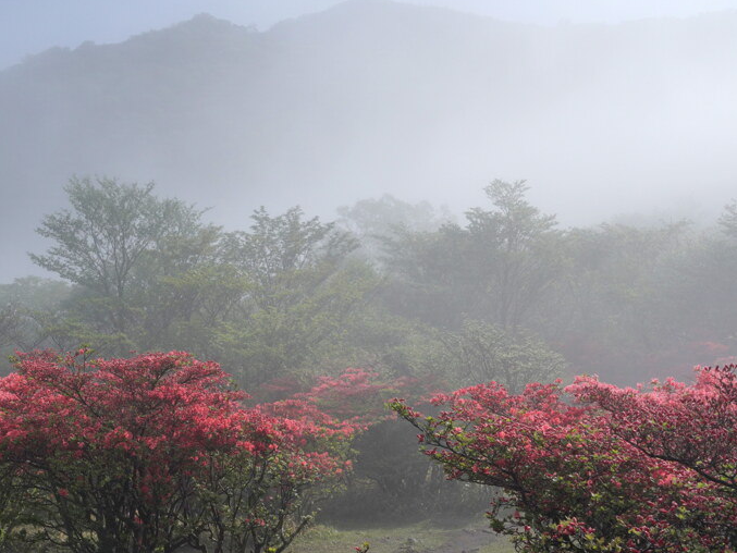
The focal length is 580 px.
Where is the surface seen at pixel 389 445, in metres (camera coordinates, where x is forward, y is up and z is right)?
(20.08, -5.79, 0.65)

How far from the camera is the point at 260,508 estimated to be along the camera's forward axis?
29.6 ft

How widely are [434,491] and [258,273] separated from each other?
2013 cm

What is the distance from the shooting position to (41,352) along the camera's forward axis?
1139cm

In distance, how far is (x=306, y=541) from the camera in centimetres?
1506

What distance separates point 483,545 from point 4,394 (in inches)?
461

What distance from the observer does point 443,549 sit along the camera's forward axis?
14944mm

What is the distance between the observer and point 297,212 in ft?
129

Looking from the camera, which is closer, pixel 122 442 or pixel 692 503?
pixel 692 503

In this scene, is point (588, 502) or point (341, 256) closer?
point (588, 502)

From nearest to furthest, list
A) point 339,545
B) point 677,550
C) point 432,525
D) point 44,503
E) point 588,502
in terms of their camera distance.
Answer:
point 677,550 → point 588,502 → point 44,503 → point 339,545 → point 432,525

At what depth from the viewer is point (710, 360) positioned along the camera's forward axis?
106 feet

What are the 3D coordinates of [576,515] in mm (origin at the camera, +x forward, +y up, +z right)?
(5677, -2243, 1926)

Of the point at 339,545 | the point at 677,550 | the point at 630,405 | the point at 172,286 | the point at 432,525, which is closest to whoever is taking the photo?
the point at 677,550

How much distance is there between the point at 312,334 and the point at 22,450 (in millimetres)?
18307

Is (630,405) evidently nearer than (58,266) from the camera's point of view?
Yes

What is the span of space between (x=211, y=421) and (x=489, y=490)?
546 inches

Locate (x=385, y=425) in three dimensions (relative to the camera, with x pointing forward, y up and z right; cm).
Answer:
(2017, -511, 54)

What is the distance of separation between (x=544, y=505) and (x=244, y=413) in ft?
15.3

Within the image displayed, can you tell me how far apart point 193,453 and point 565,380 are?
23.1 metres

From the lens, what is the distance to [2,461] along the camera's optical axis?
8266mm

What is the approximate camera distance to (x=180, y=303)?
1234 inches

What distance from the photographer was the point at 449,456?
586cm
